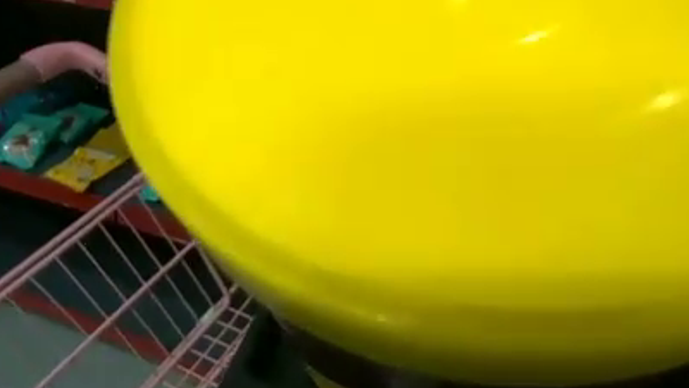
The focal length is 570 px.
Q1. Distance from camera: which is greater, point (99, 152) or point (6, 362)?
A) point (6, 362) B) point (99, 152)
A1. A

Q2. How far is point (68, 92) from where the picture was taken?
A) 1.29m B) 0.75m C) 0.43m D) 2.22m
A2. A

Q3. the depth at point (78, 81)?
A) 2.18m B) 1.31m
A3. B

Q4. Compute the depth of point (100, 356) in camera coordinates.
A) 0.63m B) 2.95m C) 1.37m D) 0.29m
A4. C

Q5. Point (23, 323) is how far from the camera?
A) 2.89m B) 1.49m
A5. B

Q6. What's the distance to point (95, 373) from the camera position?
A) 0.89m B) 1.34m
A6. B

